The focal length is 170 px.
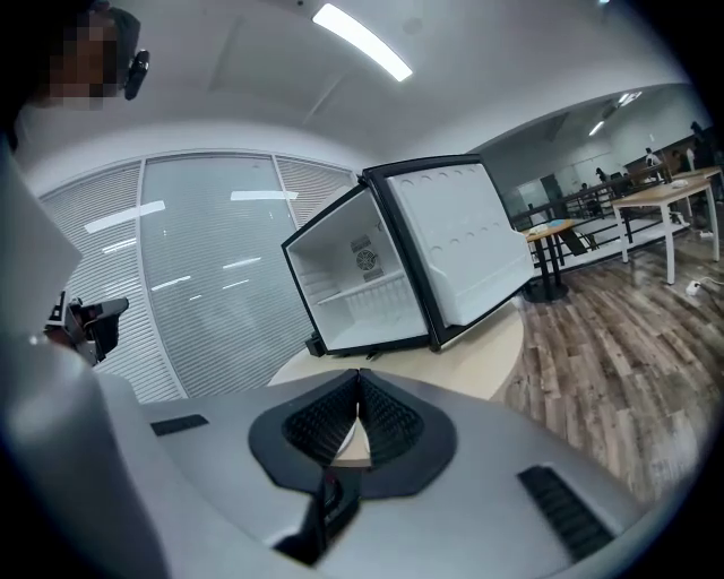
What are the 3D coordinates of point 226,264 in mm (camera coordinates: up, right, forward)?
(167, -855, 932)

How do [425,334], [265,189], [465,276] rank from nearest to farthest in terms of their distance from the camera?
[465,276] < [425,334] < [265,189]

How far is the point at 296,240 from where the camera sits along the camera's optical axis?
1.873 ft

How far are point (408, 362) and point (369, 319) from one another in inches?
13.73

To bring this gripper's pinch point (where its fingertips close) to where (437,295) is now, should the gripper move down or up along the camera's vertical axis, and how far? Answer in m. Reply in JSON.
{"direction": "up", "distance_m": 0.040}

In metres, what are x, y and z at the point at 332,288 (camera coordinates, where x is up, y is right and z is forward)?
(0.005, -0.123, 0.736)

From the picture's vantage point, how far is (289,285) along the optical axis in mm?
1189

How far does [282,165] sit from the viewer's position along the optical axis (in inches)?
54.32

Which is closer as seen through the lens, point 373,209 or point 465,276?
point 465,276

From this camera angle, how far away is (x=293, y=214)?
132.7cm

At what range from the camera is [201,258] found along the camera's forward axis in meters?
0.828

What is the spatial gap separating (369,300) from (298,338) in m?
0.688

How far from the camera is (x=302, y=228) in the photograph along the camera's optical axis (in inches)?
21.54

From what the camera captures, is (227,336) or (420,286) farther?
(227,336)

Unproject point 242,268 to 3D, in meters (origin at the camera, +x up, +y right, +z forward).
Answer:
(0.141, -0.773, 0.997)

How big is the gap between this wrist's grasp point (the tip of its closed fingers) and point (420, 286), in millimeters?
308

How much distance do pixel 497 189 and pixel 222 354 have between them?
145.1cm

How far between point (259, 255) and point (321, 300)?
76.1cm

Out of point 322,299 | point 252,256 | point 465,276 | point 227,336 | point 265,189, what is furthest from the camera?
point 265,189

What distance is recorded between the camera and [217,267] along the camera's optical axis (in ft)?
2.917

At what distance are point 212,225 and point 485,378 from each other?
4.938ft

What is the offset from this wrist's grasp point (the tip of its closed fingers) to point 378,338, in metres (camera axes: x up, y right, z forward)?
(-0.102, 0.064, 0.425)

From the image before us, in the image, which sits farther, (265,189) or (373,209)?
(265,189)

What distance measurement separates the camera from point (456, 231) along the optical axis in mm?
393

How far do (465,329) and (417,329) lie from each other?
127 mm

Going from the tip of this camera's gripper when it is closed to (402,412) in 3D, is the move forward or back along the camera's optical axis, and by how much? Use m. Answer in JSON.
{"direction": "back", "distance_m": 0.039}

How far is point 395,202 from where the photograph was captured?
358 mm
